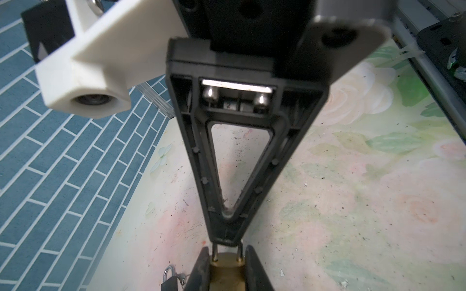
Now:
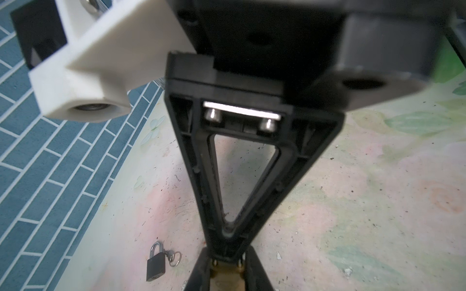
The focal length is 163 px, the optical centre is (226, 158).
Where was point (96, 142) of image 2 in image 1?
[110, 173]
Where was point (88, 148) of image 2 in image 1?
[103, 178]
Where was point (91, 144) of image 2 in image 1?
[106, 175]
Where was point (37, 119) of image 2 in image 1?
[60, 157]
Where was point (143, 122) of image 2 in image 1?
[152, 150]
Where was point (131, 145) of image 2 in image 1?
[141, 172]
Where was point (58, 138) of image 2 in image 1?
[78, 172]
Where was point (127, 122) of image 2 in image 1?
[137, 152]
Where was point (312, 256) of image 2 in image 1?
[311, 272]
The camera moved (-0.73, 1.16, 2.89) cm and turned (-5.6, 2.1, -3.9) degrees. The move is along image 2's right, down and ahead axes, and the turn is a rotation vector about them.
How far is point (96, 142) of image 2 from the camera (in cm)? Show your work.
Match in image 1: (110, 173)
Lens distortion: small
Corrected for the turn = (110, 173) rotated by (5.6, -2.1, 3.9) degrees = (101, 149)
Disparity in y = 149 − 142 = 7 px, too small to triangulate
Depth ≈ 50.6 cm
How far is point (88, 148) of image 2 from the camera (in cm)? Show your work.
Match in image 1: (103, 178)
Lens distortion: small
Corrected for the turn = (103, 178) rotated by (5.6, -2.1, 3.9) degrees = (93, 154)
Disparity in y = 154 − 148 = 6 px, too small to triangulate
Depth ≈ 49.0 cm
